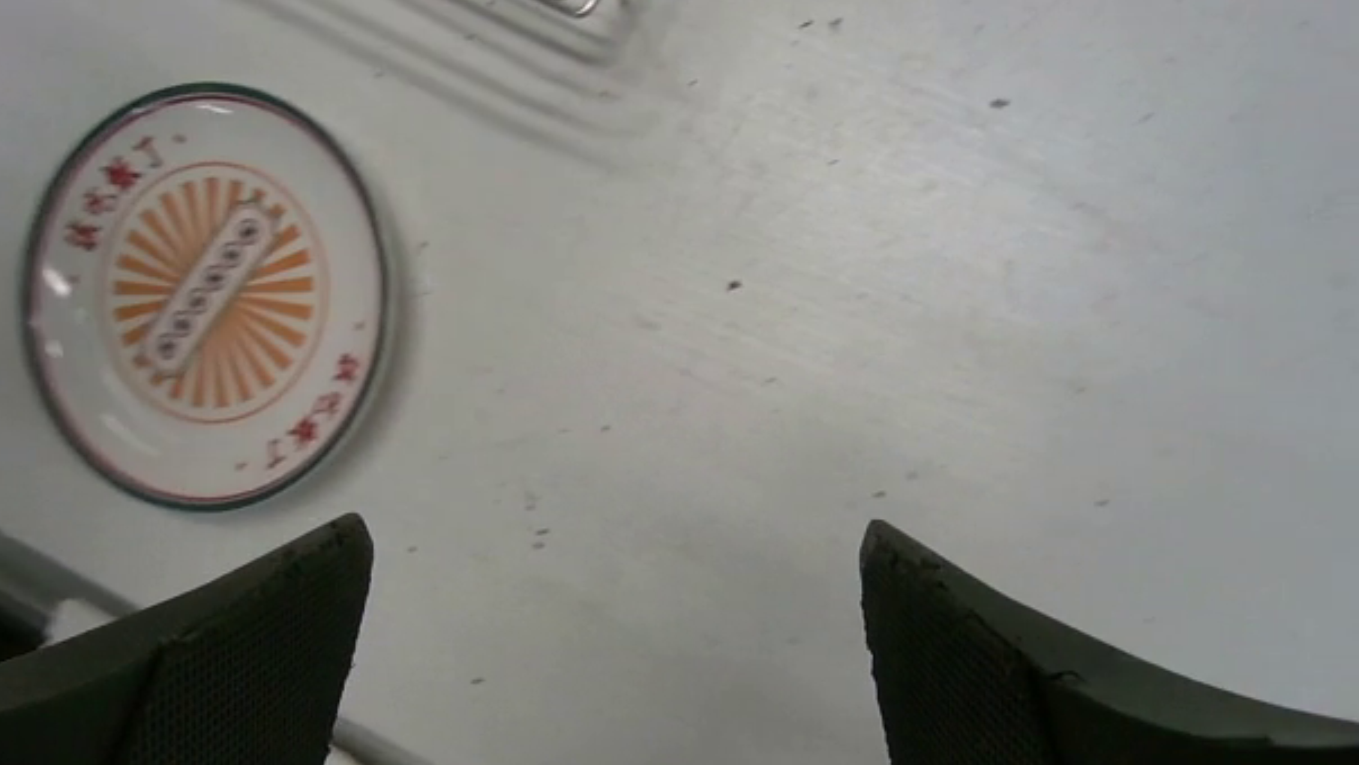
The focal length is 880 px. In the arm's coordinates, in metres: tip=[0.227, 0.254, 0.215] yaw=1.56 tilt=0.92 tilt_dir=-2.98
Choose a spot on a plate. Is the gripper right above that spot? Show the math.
Plate: at (205, 295)
Where the gripper would land: (744, 491)
Gap right in the image ≈ -0.239 m
Gap up in the image ≈ 0.082 m
Image right, in the arm's axes = (cos(yaw), sin(yaw)) = (cos(1.56), sin(1.56)) = (0.011, 1.000)
Image up, in the arm's axes = (-sin(yaw), cos(yaw)) = (-1.000, 0.011)
Move = gap right × image right + gap up × image up = -0.239 × (0.011, 1.000) + 0.082 × (-1.000, 0.011) = (-0.085, -0.238) m
Target = tip + move = (0.227, 0.254) + (-0.085, -0.238) = (0.142, 0.016) m
Distance to move = √((-0.085)² + (-0.238)²) = 0.253 m
Lined up (within 0.02 m)? 0.253 ≥ 0.02, so no
